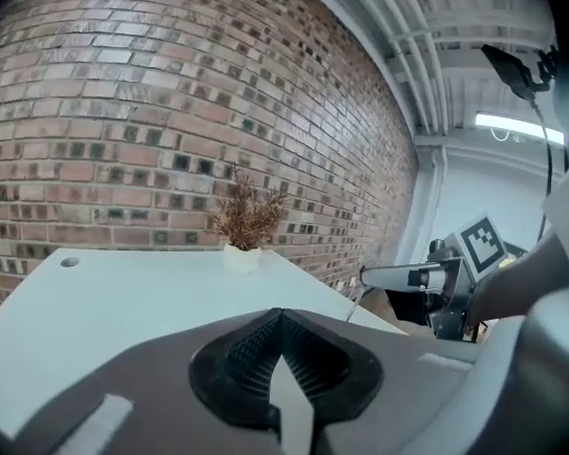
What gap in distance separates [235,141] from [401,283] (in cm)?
58.4

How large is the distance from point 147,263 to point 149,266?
2.2 cm

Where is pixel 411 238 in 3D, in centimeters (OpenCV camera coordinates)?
(234.1, 18.0, 249.4)

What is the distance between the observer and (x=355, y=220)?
1.159 m

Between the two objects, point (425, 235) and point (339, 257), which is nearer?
point (339, 257)

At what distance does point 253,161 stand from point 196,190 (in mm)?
228

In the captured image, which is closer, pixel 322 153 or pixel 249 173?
pixel 249 173

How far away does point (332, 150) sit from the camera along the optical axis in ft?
2.642

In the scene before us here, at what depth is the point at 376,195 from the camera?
1308 millimetres

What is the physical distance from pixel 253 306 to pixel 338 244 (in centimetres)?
89.9

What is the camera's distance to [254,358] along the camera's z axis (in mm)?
70

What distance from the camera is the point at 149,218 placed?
0.388 m

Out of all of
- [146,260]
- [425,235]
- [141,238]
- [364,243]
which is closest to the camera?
[146,260]

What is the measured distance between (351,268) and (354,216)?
514mm

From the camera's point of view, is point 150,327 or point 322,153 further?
point 322,153

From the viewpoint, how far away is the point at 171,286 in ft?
0.950

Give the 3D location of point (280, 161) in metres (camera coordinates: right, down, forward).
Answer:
(-0.014, -0.272, 0.629)

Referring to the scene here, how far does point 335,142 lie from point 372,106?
63.0 cm

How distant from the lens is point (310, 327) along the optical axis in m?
0.078

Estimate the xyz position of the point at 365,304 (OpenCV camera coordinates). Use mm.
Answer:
(1008, 939, 1704)

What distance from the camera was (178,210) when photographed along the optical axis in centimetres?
44.0

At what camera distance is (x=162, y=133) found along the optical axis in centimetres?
35.1

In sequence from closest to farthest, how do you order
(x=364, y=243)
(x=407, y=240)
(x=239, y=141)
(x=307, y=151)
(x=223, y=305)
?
(x=223, y=305)
(x=239, y=141)
(x=307, y=151)
(x=364, y=243)
(x=407, y=240)
